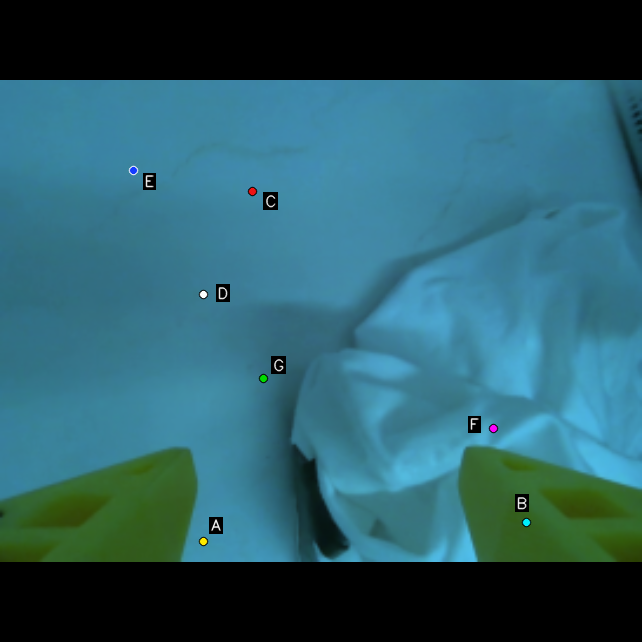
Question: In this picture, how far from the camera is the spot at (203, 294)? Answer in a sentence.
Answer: It's about 20.5 cm away.

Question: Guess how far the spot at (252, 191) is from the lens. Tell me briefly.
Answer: About 23.1 cm.

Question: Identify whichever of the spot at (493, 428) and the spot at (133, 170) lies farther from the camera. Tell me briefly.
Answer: The spot at (133, 170), by depth.

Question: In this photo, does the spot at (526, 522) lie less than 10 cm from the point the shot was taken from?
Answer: Yes.

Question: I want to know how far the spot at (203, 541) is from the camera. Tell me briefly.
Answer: About 17.8 cm.

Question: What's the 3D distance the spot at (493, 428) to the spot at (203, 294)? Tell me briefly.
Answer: Around 14.9 cm, point to point.

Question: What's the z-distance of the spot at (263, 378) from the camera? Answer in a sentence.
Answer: It's roughly 20.9 cm from the lens.

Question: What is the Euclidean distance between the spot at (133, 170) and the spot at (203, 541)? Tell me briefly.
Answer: 18.5 cm or so.

